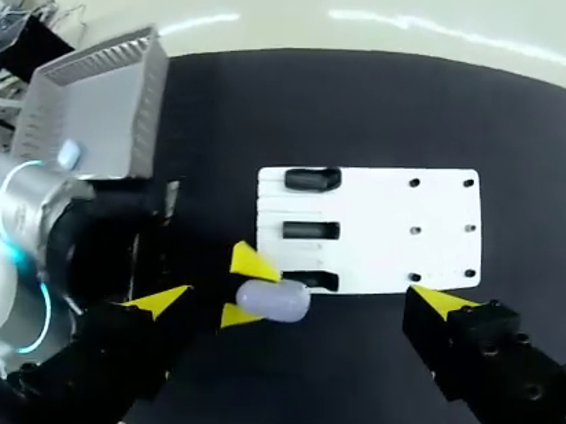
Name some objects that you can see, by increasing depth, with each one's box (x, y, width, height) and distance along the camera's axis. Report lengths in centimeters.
white plastic board: [257, 167, 225, 127]; 34.9 cm
gray plastic basket: [11, 27, 158, 151]; 41.5 cm

